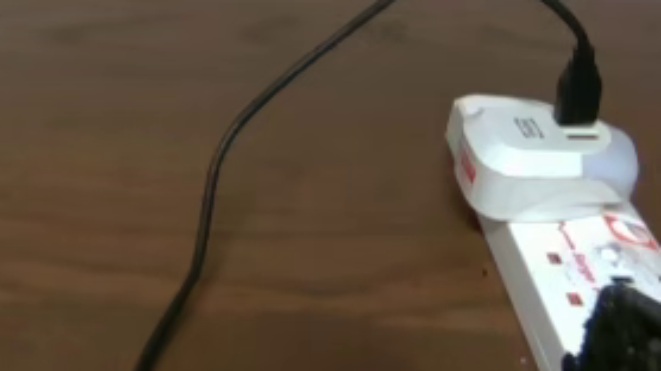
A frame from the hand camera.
distance from camera to the spot at <79, 89>?
1. 80 centimetres
2. 145 centimetres
3. 263 centimetres
4. 44 centimetres
4.
i need the depth for the spot at <391, 10>
1. 97 centimetres
2. 32 centimetres
3. 168 centimetres
4. 56 centimetres
4.
the depth at the spot at <224, 13>?
1. 27 centimetres
2. 107 centimetres
3. 14 centimetres
4. 54 centimetres
4.
Please compute the straight-line distance between the spot at <229, 241> and the spot at <469, 51>.
1. 47 centimetres
2. 24 centimetres
3. 6 centimetres
4. 12 centimetres
2.
How far from the camera would you say the spot at <469, 51> is?
1. 52 centimetres
2. 25 centimetres
3. 36 centimetres
4. 17 centimetres
1.
Between the spot at <105, 265> and the spot at <640, 148>, which is nearer the lens?
1. the spot at <105, 265>
2. the spot at <640, 148>
1.
Depth estimate for the spot at <229, 241>, please.
1. 20 centimetres
2. 36 centimetres
2.
